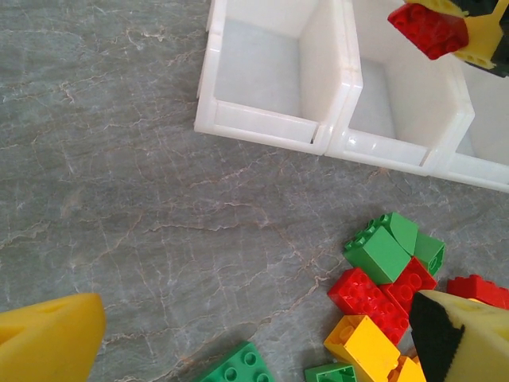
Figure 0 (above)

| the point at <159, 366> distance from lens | 21.5cm |
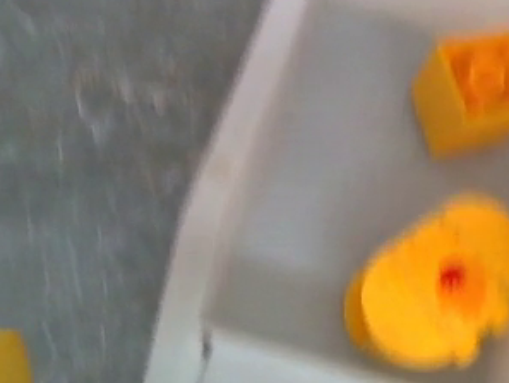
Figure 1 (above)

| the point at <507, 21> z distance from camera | 25.1cm |
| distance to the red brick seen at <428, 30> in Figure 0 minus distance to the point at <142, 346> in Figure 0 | 3.3cm |
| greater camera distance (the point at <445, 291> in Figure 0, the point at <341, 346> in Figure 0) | the point at <445, 291> in Figure 0 |
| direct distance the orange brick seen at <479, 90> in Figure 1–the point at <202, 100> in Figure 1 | 10.7cm |
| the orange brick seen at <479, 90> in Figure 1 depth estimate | 23.6cm |
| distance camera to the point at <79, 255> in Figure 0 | 22.6cm |
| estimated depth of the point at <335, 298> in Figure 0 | 26.4cm |
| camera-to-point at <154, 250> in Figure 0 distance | 24.2cm |
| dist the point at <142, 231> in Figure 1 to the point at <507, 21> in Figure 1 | 16.1cm |
